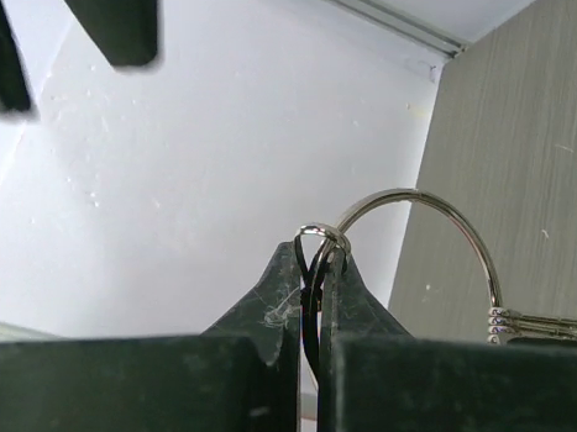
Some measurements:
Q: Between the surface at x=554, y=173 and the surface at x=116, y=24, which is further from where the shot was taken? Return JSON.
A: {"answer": "surface at x=554, y=173"}
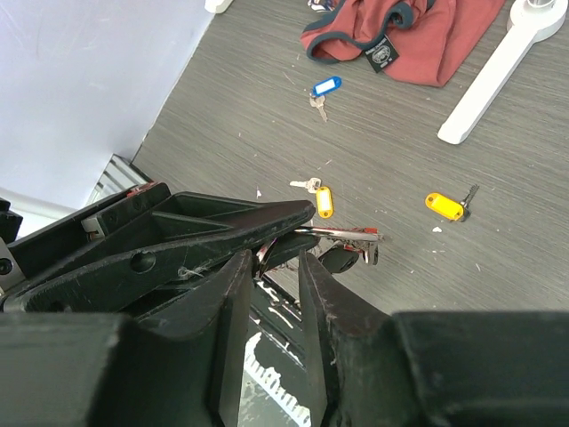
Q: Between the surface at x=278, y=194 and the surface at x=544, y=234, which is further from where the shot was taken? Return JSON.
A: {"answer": "surface at x=278, y=194"}
